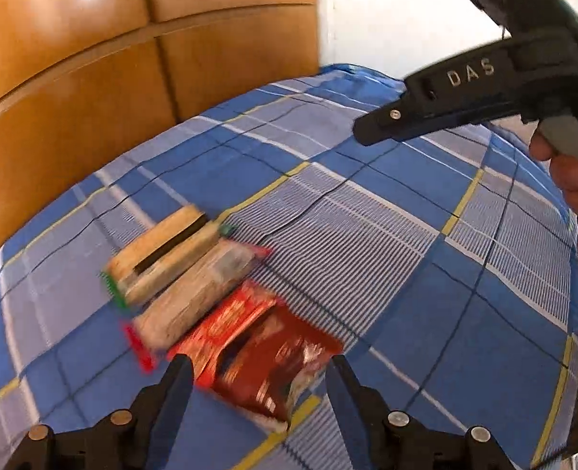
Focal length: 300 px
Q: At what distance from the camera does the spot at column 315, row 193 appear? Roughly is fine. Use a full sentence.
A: From where the picture was taken, the spot at column 315, row 193 is about 11 in away.
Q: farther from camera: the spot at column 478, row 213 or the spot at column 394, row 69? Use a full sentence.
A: Measured from the camera, the farther of the spot at column 478, row 213 and the spot at column 394, row 69 is the spot at column 394, row 69.
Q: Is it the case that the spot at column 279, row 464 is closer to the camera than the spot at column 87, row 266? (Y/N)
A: Y
